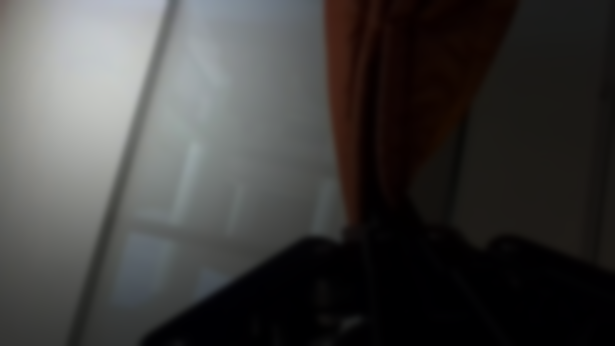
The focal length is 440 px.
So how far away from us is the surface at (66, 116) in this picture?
1.52 metres
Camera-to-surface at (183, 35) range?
1.58 metres
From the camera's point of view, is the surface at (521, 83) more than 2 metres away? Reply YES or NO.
NO
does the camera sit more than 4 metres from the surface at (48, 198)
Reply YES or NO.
NO
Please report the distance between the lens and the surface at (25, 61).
1.53 metres
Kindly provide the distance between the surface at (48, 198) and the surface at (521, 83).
1.70 metres
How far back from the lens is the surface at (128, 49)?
1.55 metres
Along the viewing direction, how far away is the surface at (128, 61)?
1.55 metres
